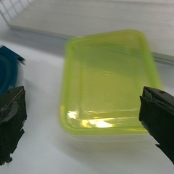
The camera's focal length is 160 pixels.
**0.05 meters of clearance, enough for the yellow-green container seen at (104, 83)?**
no

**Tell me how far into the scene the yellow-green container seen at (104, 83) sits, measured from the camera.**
Estimated at 8.0 inches.

